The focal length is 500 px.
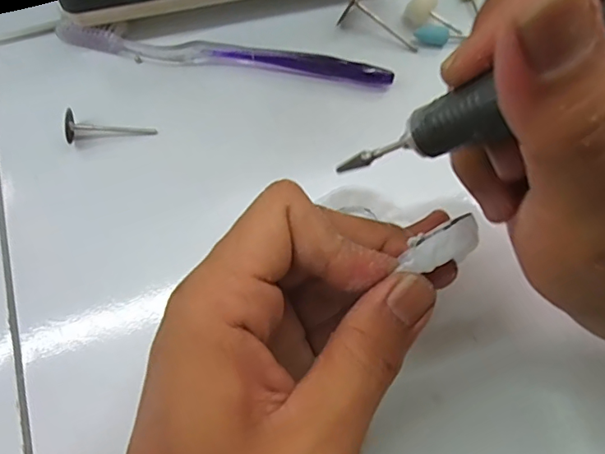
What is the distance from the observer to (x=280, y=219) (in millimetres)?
159

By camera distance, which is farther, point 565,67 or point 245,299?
point 245,299

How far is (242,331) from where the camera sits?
15.1 centimetres

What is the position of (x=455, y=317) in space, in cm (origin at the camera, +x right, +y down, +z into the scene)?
(7.0, 4.1, 22.9)

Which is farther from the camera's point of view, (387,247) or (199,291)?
(387,247)

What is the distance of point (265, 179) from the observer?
30.6 centimetres

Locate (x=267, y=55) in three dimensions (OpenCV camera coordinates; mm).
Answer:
(-19, -94, 275)

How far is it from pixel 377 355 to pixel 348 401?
0.055 feet

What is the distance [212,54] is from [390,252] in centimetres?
16.4

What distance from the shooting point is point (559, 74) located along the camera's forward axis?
0.335 feet

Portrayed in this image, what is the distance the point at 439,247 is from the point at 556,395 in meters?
0.115

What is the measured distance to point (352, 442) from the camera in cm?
14.5

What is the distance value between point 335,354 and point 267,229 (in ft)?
0.145

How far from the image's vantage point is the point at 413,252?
166mm

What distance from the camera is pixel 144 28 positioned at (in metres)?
0.289

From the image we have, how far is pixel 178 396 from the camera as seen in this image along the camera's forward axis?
144 millimetres

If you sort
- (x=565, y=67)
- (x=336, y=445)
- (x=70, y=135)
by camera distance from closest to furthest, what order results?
1. (x=565, y=67)
2. (x=336, y=445)
3. (x=70, y=135)

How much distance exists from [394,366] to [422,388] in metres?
0.076

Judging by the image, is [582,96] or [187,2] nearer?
[582,96]

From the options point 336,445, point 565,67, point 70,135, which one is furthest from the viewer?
point 70,135

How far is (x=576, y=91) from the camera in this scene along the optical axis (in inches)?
4.05

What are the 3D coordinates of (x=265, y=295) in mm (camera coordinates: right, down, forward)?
(-12, 21, 156)

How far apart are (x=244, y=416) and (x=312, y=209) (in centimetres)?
6.7
